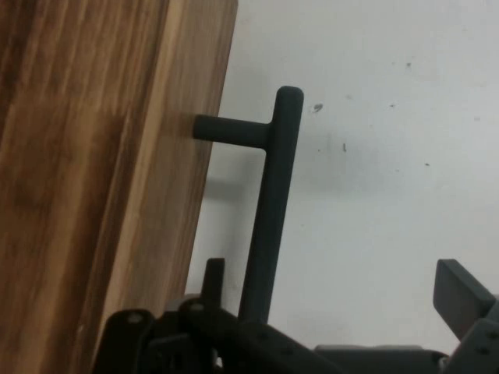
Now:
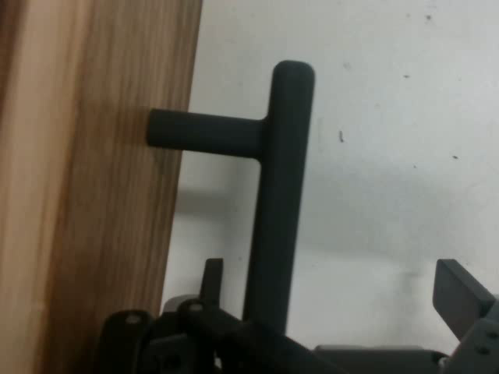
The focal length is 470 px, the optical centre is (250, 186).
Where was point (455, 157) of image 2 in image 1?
[427, 165]
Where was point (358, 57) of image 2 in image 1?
[357, 91]
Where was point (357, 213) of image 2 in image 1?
[355, 204]
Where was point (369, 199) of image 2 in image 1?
[364, 194]
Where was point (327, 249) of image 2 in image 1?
[332, 230]
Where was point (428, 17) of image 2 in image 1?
[408, 64]
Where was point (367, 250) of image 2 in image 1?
[362, 231]
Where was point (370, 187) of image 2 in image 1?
[365, 185]
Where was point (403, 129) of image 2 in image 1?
[390, 144]
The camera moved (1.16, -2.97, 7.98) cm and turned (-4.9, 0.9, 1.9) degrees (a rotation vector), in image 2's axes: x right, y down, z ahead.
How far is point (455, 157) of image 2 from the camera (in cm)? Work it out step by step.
Match in image 1: (427, 165)
Lens distortion: small
With the camera's turn undone = (427, 165) rotated by (4.9, -0.9, -1.9) degrees = (419, 119)
Shift in y = 119 − 157 = -38 px
Pixels from centre = 119 − 186 = -67 px
Depth = (focal length × move down − pixels from centre × move ahead) ÷ shift = (470 × (-2.97) − (-67) × 7.98) ÷ (-38) = (-1395.9 − (-534.66)) ÷ (-38) = -861.24 ÷ (-38) = 22.7 cm
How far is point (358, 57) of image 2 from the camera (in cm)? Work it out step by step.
Match in image 1: (357, 91)
Lens distortion: small
With the camera's turn undone = (357, 91) rotated by (4.9, -0.9, -1.9) degrees = (348, 45)
Shift in y = 45 − 57 = -12 px
Pixels from centre = 45 − 186 = -141 px
Depth = (focal length × move down − pixels from centre × move ahead) ÷ shift = (470 × (-2.97) − (-141) × 7.98) ÷ (-12) = (-1395.9 − (-1125.18)) ÷ (-12) = -270.72 ÷ (-12) = 22.6 cm
